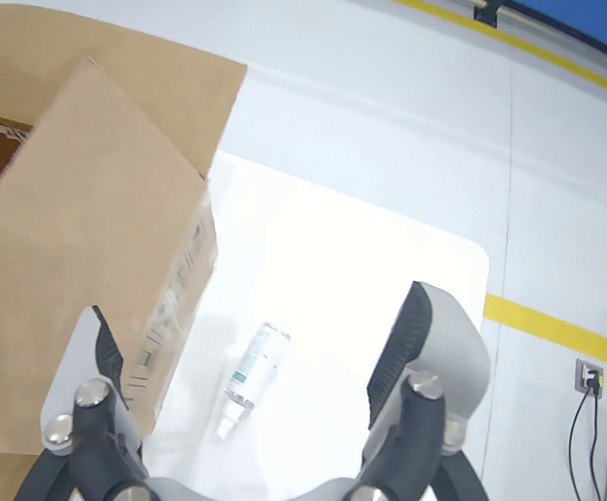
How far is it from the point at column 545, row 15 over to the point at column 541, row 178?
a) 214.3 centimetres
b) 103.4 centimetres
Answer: b) 103.4 centimetres
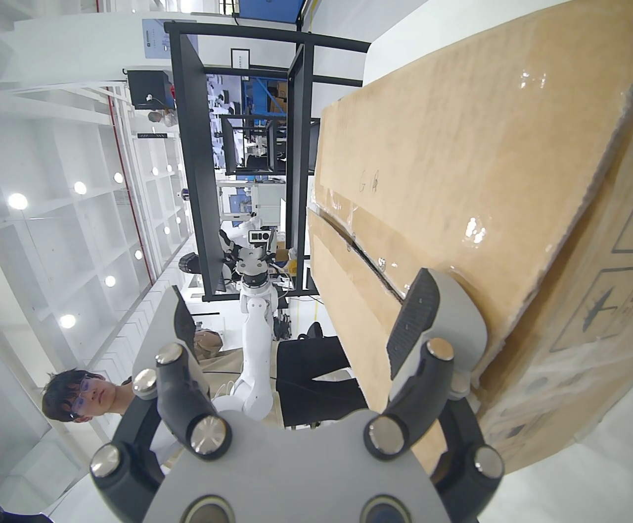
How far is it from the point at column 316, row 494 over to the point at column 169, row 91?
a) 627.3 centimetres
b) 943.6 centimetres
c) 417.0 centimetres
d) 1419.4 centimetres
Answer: c) 417.0 centimetres
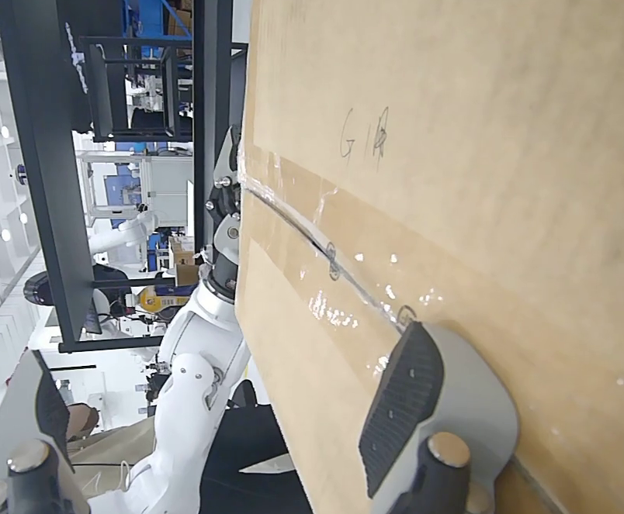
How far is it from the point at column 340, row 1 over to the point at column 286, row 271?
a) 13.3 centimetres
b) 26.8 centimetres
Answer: a) 13.3 centimetres
